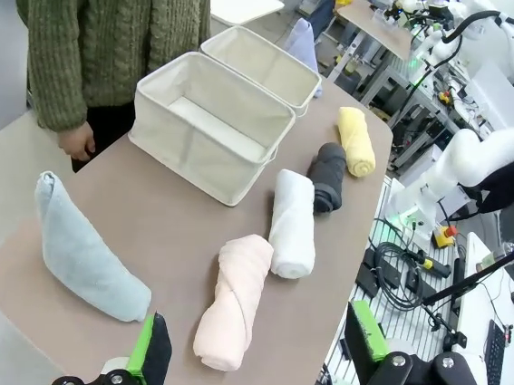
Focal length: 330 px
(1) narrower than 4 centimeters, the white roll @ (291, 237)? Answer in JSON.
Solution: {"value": false}
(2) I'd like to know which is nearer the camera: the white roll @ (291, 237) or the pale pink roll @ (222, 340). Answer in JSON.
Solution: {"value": "pale pink roll"}
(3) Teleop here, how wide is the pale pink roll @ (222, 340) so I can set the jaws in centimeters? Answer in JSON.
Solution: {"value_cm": 7.1}
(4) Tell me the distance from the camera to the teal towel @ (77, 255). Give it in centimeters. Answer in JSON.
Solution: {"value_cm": 40.2}
